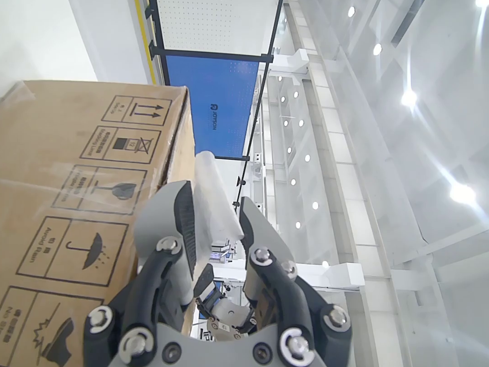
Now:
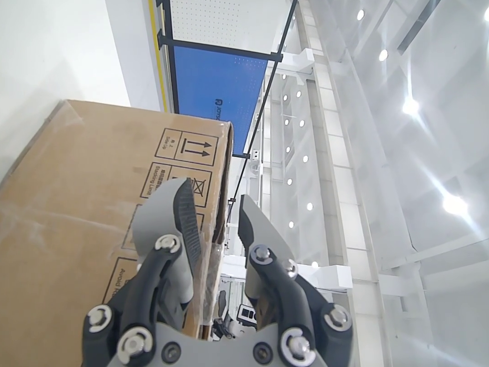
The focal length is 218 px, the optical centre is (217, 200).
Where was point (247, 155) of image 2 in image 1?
[246, 157]
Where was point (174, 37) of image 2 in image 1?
[165, 47]
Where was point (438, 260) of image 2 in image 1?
[450, 251]
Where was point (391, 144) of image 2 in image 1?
[392, 137]
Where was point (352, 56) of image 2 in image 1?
[346, 52]
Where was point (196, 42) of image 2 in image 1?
[187, 50]
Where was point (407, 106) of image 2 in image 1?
[406, 98]
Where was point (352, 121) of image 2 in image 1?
[351, 117]
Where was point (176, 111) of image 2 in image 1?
hidden
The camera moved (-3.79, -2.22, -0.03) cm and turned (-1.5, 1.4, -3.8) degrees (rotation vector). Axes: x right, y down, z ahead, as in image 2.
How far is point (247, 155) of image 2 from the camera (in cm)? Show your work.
Same point in image 1: (246, 157)
Lens distortion: small
With the camera's turn undone = (246, 157) rotated by (1.5, -1.4, 3.8) degrees = (244, 153)
Shift in x = 244 − 247 = -3 px, too small to triangulate
Depth by eye ≈ 323.0 cm
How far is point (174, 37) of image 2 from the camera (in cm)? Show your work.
Same point in image 1: (165, 47)
Lens distortion: too large to triangulate
Depth by eye ≈ 195.1 cm
